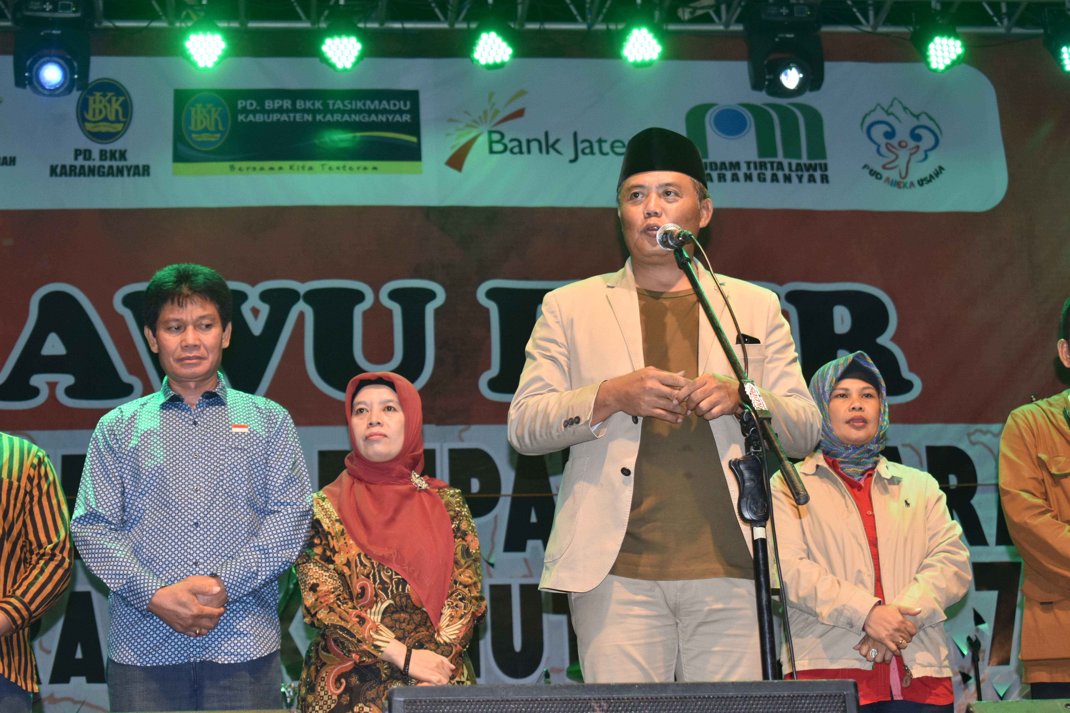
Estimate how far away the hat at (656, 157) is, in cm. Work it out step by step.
Opposite edges: (618, 180), (706, 180)
Actual span ≈ 17.2 cm
Apparent span = 706 - 618 = 88 px
Focal length ≈ 2430 px
Distance from the camera = focal length × actual span / apparent span = 2430 × 17.2 / 88 = 475.0 cm
